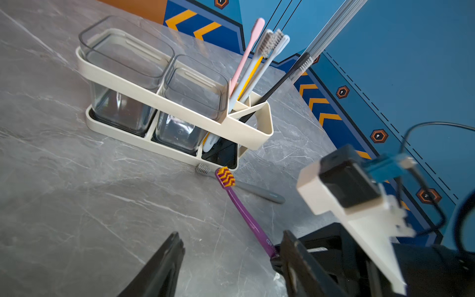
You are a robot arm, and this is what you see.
For the fingers to line up with the grey handle seen at (261, 192), the hand should shift 53 millimetres right.
Measured against the claw, the white toothbrush seen at (282, 38) lies right.
Along where the gripper points, the separation between its tips and the white holder seen at (226, 127) is 131 millimetres.
Ignoring sideways offset, the grey handle seen at (261, 192) is ahead of the fingertips along the gripper's pointing direction by 174 millimetres.
The side of the gripper that the grey toothbrush seen at (203, 170) is on is the left.
The in-plane displacement between the gripper axis and the white holder seen at (226, 127) amounts to 7 millimetres left and 14 millimetres up.
Along the gripper's pointing direction, the white toothbrush seen at (282, 38) lies ahead of the fingertips by 144 millimetres.
